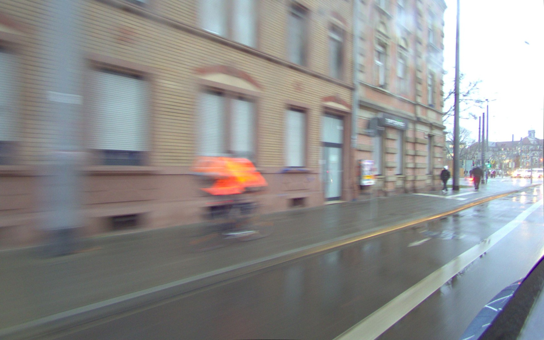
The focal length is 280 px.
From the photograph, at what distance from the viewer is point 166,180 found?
6421 mm

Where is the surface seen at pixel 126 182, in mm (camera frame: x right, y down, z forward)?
(-2953, 309, 5846)

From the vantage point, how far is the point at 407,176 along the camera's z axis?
15.1 m

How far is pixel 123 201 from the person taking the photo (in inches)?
231

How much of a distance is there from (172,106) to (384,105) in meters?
10.2

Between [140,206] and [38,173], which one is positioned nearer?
[38,173]

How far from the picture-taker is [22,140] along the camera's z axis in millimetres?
4785

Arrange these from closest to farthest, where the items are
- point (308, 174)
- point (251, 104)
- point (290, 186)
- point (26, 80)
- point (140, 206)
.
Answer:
point (26, 80) → point (140, 206) → point (251, 104) → point (290, 186) → point (308, 174)

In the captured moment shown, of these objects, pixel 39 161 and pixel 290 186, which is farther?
pixel 290 186

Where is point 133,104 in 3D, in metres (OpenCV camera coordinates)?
(-2.93, -1.30, 6.11)

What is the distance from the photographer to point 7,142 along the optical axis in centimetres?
481

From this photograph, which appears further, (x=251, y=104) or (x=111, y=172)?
(x=251, y=104)

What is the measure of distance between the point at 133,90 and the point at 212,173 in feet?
9.85

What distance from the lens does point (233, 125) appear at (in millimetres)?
7810

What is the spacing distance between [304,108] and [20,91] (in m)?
7.29

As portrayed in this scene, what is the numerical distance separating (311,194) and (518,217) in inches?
265

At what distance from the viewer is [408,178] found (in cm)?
1504

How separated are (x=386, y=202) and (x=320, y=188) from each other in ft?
9.61

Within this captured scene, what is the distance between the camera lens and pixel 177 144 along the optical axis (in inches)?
259

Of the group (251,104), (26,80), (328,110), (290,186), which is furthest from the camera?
(328,110)

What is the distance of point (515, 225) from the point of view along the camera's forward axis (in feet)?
25.4

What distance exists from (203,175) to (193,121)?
8.15ft

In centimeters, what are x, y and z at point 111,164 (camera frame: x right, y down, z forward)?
(-327, -5, 588)
